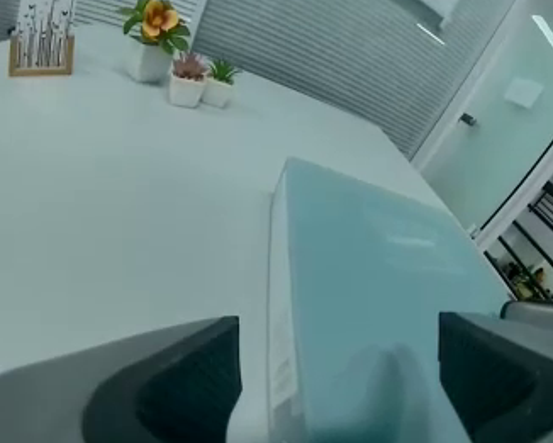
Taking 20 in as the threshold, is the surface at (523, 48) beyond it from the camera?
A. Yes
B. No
A.

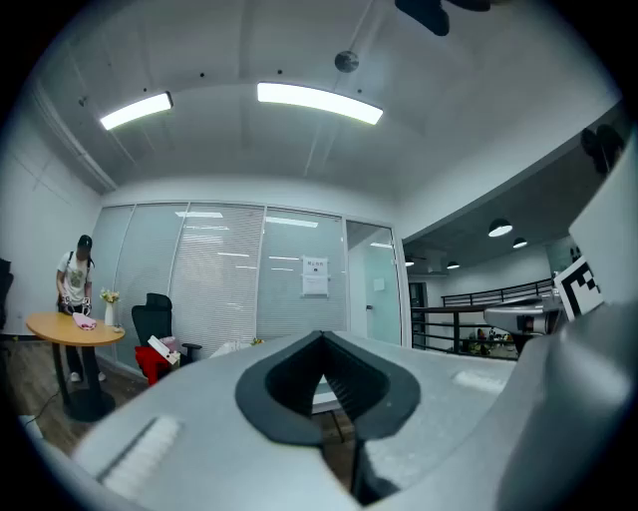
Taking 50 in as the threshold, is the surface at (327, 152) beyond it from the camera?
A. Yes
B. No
A.

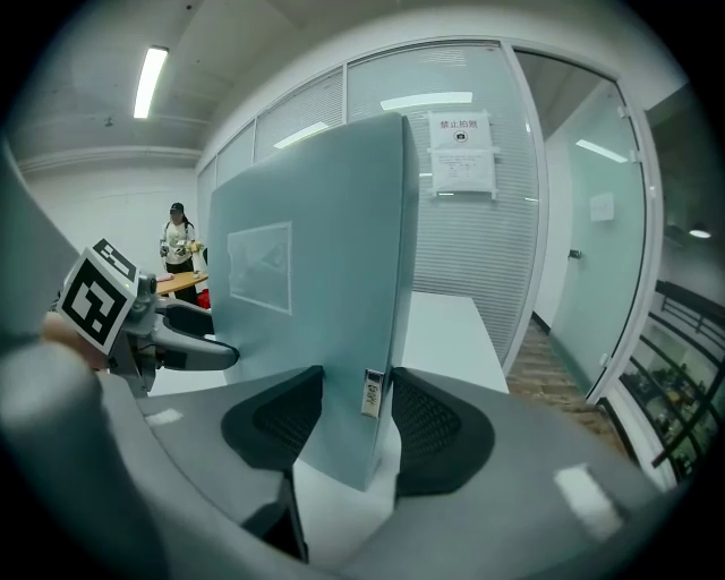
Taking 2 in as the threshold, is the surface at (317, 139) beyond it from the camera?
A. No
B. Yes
B.

